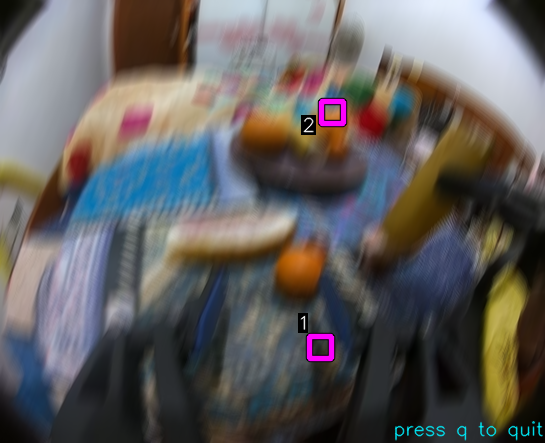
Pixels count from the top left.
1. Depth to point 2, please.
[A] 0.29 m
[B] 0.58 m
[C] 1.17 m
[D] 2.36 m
A
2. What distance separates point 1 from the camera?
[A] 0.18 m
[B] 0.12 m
B
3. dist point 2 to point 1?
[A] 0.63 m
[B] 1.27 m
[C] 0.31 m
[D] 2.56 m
C
